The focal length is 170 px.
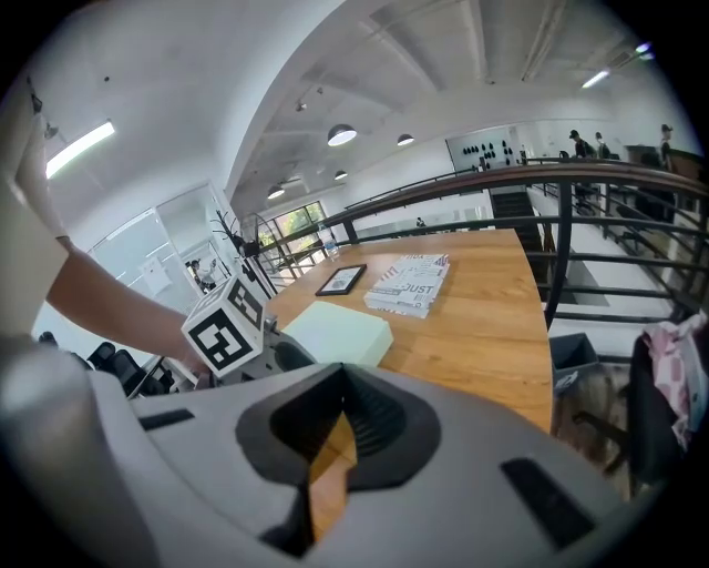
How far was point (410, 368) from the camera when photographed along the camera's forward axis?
0.27 meters

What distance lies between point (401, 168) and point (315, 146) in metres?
3.31

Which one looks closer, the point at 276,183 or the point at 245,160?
the point at 245,160

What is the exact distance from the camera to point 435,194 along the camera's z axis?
730 millimetres

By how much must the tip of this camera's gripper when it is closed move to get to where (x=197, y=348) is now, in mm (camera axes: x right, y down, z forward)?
(-141, 12, 21)

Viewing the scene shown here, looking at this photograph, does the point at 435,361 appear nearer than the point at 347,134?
Yes

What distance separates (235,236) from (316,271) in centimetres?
186.6

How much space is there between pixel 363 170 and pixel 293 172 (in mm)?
3184

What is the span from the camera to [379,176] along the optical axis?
622.1 centimetres

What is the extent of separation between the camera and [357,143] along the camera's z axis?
5050 millimetres

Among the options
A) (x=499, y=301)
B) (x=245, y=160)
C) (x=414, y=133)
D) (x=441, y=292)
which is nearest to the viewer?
(x=499, y=301)

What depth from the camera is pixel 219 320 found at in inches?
5.16

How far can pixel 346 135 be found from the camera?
7.421ft

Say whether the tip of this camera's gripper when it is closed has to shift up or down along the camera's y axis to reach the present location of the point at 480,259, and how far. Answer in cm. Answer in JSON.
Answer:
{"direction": "up", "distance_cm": 12.9}

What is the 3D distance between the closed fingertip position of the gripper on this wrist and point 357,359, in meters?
0.18

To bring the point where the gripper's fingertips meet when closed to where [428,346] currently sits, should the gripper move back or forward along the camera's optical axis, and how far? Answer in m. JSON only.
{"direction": "forward", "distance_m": 0.184}

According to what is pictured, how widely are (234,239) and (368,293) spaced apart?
7.701 feet

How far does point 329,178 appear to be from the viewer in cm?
583.1

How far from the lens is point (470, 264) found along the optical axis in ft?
1.44

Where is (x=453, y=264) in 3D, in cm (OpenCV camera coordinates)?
(34.1, -6.0, 47.5)

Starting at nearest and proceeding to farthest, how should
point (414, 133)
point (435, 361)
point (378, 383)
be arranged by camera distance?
point (378, 383), point (435, 361), point (414, 133)

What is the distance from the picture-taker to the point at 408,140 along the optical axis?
3.92m

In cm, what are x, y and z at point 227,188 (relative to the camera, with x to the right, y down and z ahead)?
(-190.3, -153.3, 213.6)

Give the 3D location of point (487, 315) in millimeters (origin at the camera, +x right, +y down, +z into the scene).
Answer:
(290, 66, 279)

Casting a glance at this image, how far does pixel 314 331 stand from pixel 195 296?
265.5cm

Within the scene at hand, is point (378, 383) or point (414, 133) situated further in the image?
point (414, 133)

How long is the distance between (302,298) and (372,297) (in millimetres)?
357
